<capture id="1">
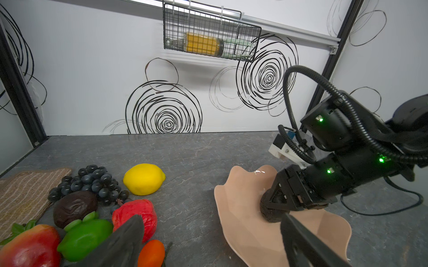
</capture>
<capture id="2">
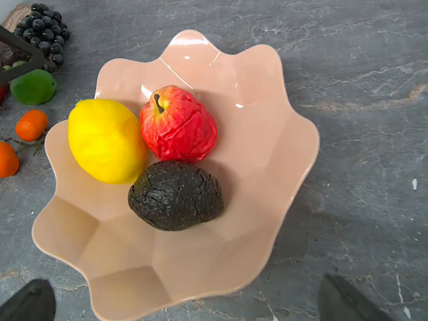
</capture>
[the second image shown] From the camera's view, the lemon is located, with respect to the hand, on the left.
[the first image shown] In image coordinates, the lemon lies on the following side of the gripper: left.
